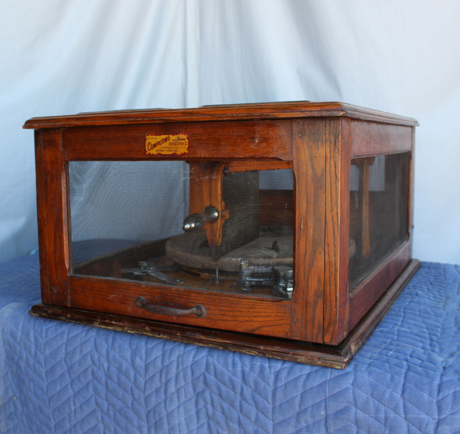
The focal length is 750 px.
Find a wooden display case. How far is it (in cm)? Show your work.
Position in the image: (228, 223)
Endpoints: (38, 217), (410, 231)
Size in the image = √((410 - 38)² + (231 - 217)²) = 372 px
Actual size ≈ 62.7 cm
Depth = focal length × actual size / size in the image = 750 × 62.7 / 372 = 126.4 cm
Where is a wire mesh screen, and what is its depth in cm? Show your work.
Position in the image: (184, 223)
Endpoints: (70, 212), (291, 236)
Size in the image = √((291 - 70)² + (236 - 212)²) = 222 px
Actual size ≈ 38.0 cm
Depth = focal length × actual size / size in the image = 750 × 38.0 / 222 = 128.4 cm
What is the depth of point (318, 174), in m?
1.15
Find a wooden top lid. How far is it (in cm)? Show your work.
Position in the image: (219, 114)
Endpoints: (26, 123), (415, 120)
Size in the image = √((415 - 26)² + (123 - 120)²) = 389 px
Actual size ≈ 62.2 cm
Depth = focal length × actual size / size in the image = 750 × 62.2 / 389 = 119.9 cm
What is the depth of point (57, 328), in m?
1.36
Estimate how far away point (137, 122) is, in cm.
125.1
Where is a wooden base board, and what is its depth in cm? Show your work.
Position in the image: (244, 339)
Endpoints: (32, 314), (371, 331)
Size in the image = √((371 - 32)² + (331 - 314)²) = 339 px
Actual size ≈ 56.2 cm
Depth = focal length × actual size / size in the image = 750 × 56.2 / 339 = 124.3 cm
